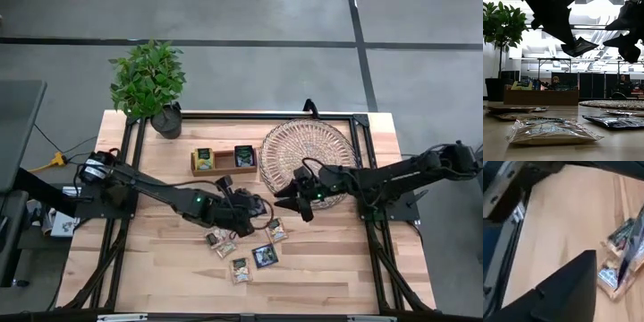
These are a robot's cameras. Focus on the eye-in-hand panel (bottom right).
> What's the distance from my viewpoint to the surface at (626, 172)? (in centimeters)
16.4cm
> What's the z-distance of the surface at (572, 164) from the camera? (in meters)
0.181m
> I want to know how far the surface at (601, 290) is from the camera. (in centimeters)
35.9cm
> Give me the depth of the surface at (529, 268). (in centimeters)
50.1cm
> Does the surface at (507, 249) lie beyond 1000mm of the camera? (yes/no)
no
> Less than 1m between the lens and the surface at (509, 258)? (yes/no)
yes
